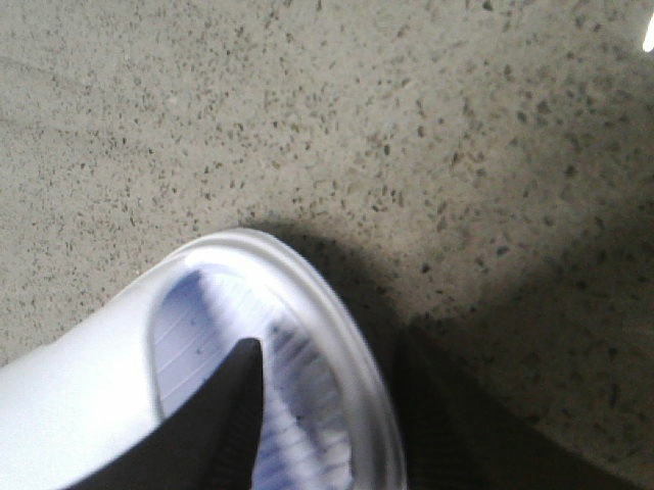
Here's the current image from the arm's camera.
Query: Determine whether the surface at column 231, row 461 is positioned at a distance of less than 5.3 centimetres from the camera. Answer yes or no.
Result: No
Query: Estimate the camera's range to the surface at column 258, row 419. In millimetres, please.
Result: 103 millimetres
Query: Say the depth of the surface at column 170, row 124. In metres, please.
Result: 0.191 metres
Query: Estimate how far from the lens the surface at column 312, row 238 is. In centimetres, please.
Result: 14.7 centimetres
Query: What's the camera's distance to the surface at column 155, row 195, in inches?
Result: 7.6 inches
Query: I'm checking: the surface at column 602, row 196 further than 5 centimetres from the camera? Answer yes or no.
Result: Yes
